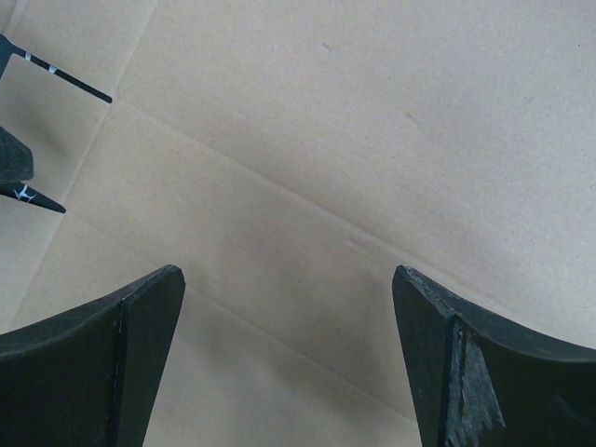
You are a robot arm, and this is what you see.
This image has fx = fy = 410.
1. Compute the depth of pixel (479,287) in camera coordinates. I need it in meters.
About 0.164 m.
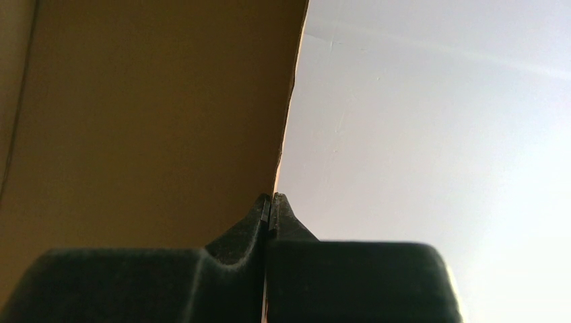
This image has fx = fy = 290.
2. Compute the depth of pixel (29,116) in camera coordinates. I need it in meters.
About 0.201 m.
